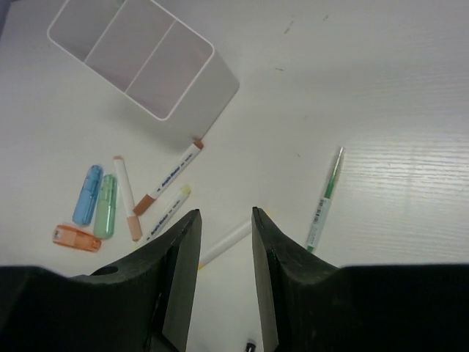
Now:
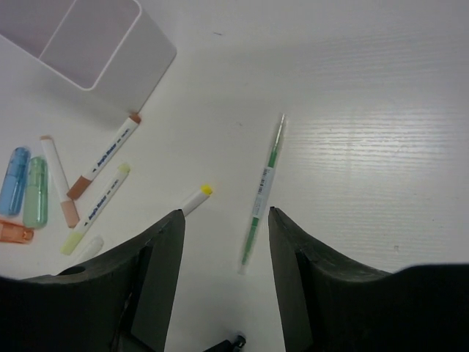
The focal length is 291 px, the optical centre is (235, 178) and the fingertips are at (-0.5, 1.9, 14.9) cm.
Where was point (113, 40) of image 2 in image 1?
[185, 76]
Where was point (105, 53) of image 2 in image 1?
[177, 87]
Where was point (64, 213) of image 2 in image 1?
[130, 227]
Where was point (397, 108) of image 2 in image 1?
[462, 147]
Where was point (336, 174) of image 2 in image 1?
[395, 210]
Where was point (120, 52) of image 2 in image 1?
[193, 87]
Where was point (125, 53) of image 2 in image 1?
[197, 88]
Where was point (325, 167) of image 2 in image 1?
[382, 202]
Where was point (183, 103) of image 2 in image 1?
[243, 131]
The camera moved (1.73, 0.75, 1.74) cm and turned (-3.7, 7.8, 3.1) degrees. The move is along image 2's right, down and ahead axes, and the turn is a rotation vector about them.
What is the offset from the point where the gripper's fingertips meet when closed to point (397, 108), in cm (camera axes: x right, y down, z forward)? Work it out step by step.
Match in image 1: (462, 147)
Lens distortion: small
With the camera's turn undone = (462, 147) rotated by (3.7, -7.8, -3.1) degrees = (404, 121)
Disparity in y = 121 − 108 = 13 px
Pixels from centre = 121 − 178 = -57 px
Depth = (focal length × move down − pixels from centre × move ahead) / disparity = (291 × 0.75 − (-57) × 1.74) / 13 = (218.25 − (-99.18)) / 13 = 317.43 / 13 = 24.4 cm
Right of the camera ≈ 13.8 cm
Down from the camera ≈ -5.9 cm
From the fingertips = (right, down, depth) − fingertips = (13.8, -5.9, 24.4) − (-0.5, 1.9, 14.9) = (14.3, -7.8, 9.5) cm
Between the fingers? no
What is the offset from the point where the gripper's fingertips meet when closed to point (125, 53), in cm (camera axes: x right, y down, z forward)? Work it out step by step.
Match in image 1: (197, 88)
Lens distortion: small
With the camera's turn undone = (197, 88) rotated by (3.7, -7.8, -3.1) degrees = (149, 67)
Disparity in x = 149 − 125 = 24 px
Pixels from centre = 149 − 235 = -86 px
Depth = (focal length × move right − pixels from centre × move ahead) / disparity = (291 × 1.73 − (-86) × 1.74) / 24 = (503.43 − (-149.64)) / 24 = 653.07 / 24 = 27.2 cm
Right of the camera ≈ -10.4 cm
Down from the camera ≈ -11.8 cm
From the fingertips = (right, down, depth) − fingertips = (-10.4, -11.8, 27.2) − (-0.5, 1.9, 14.9) = (-9.9, -13.7, 12.3) cm
Between the fingers? no
